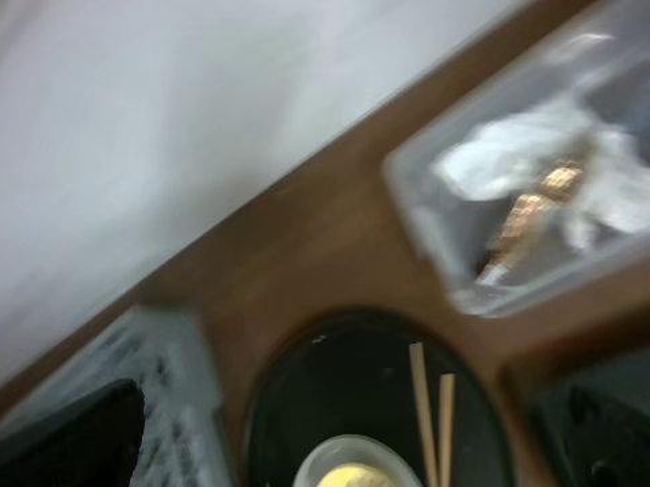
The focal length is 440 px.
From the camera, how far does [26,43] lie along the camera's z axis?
384mm

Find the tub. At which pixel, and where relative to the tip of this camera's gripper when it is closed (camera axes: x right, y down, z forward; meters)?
(436, 203), offset (0.126, -0.081, 0.414)

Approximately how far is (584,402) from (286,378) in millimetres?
550

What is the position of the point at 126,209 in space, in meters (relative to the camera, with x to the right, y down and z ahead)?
(-0.274, -0.048, 0.625)

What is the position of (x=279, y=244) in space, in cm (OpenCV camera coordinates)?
(-6.6, 0.1, 65.9)

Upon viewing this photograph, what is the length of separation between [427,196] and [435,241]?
8.2cm

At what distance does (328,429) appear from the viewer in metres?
0.554

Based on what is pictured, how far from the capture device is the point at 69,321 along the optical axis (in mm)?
887

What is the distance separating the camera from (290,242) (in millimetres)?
648

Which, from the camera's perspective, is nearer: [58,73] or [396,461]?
[58,73]

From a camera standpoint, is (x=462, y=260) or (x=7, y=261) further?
(x=7, y=261)

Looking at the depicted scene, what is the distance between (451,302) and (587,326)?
14.0 cm

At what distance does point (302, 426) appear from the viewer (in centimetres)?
57.5

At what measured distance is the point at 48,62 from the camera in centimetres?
40.4

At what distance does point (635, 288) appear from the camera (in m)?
0.401

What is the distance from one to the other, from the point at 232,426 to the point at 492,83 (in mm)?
584

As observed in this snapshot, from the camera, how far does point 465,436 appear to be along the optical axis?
0.460m

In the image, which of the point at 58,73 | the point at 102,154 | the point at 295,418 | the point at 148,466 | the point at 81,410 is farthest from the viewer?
the point at 148,466
